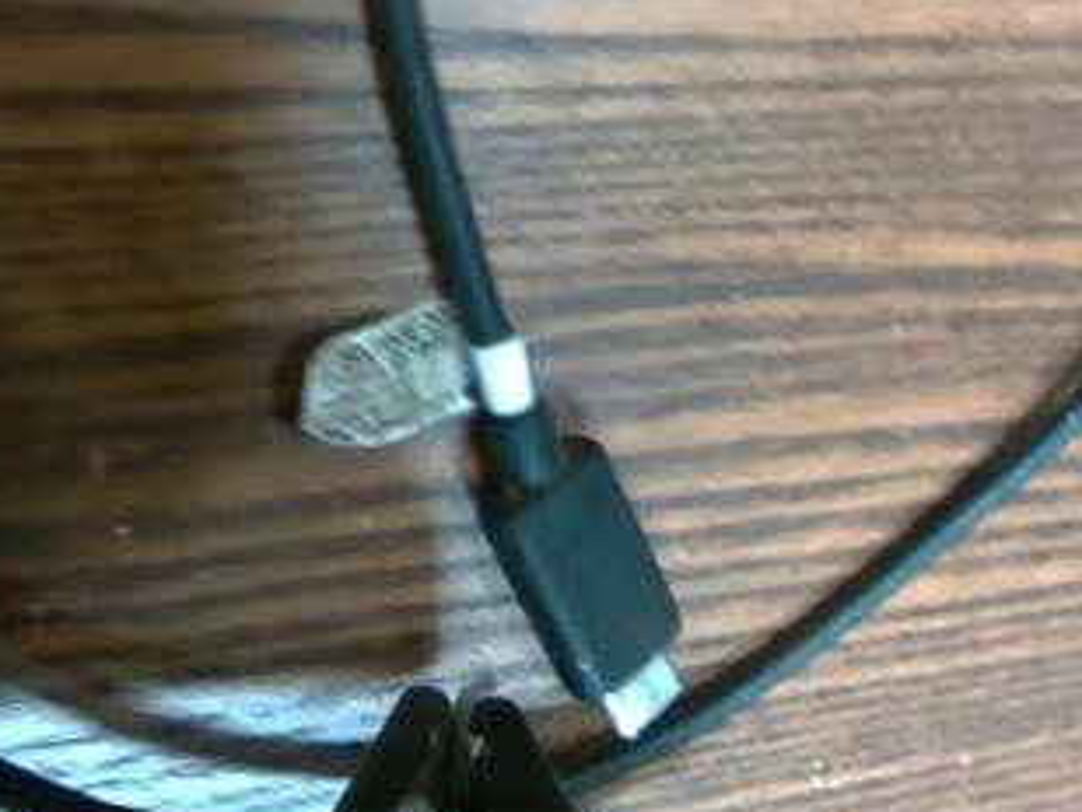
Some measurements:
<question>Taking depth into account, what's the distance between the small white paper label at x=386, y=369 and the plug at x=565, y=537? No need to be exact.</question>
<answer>Straight-line distance, the small white paper label at x=386, y=369 to the plug at x=565, y=537: 2 cm.</answer>
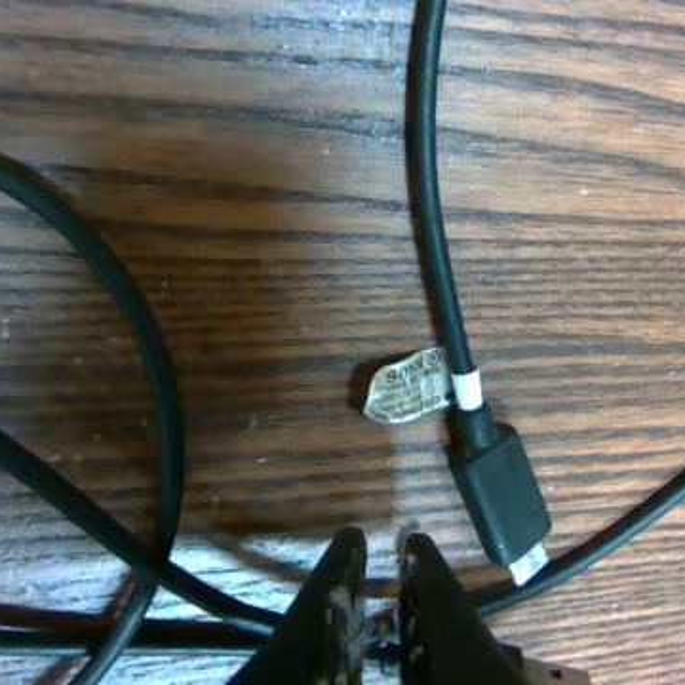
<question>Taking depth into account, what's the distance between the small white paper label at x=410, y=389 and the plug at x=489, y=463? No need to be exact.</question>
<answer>Straight-line distance, the small white paper label at x=410, y=389 to the plug at x=489, y=463: 2 cm.</answer>
